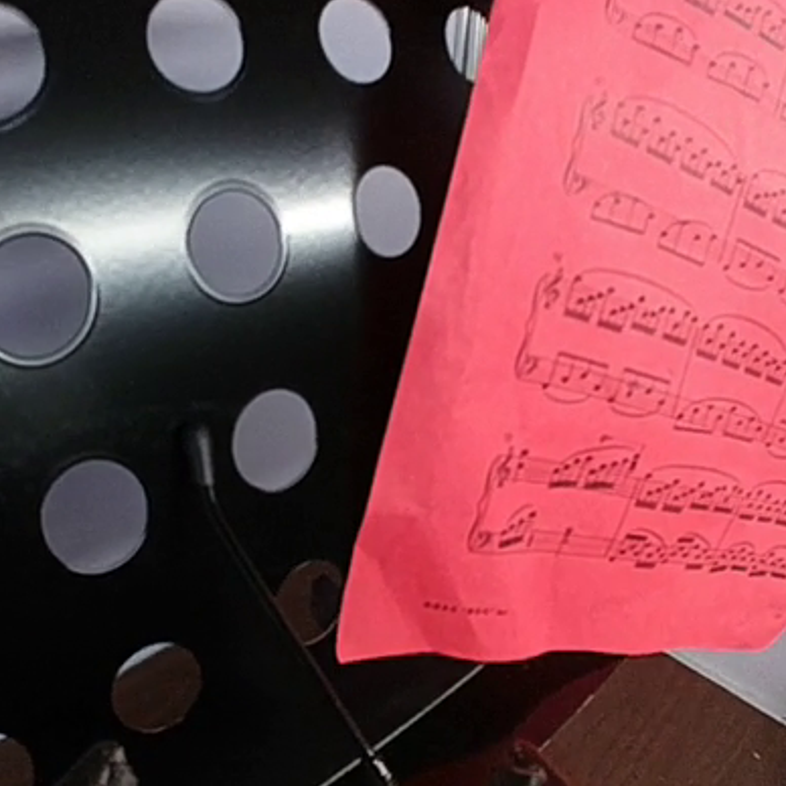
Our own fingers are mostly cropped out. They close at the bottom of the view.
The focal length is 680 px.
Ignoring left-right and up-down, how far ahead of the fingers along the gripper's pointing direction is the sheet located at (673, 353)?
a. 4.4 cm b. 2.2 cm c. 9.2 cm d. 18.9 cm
c. 9.2 cm
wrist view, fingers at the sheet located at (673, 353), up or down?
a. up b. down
a. up
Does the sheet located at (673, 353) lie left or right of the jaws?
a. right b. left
a. right
